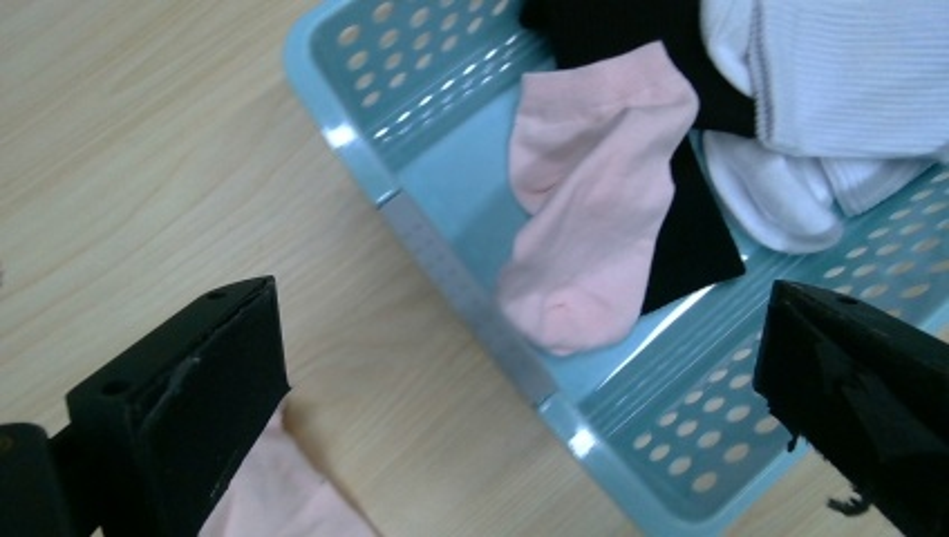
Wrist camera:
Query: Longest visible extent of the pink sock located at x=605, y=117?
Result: 13.7 centimetres.
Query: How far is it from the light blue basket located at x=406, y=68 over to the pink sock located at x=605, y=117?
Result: 9.2 centimetres.
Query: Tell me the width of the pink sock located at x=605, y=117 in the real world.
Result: 7.2 centimetres.
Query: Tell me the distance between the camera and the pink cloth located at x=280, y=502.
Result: 22.1 centimetres.
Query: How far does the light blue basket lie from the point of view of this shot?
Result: 21.6 centimetres.
